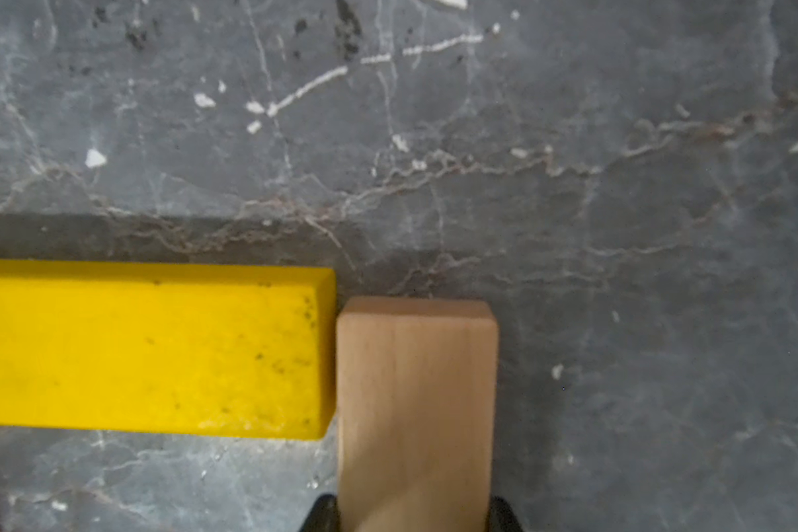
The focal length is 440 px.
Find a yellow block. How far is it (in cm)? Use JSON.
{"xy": [91, 347], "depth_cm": 8.4}
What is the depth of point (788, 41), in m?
0.079
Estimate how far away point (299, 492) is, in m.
0.104
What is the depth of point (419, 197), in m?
0.089
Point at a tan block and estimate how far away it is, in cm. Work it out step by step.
Location: (413, 402)
Endpoints: (338, 478), (491, 479)
Size in the image = √((491 − 338)² + (479 − 478)²) = 153 px
Real size ≈ 2.8 cm
Depth = focal length × real size / size in the image = 440 × 2.8 / 153 = 8.1 cm
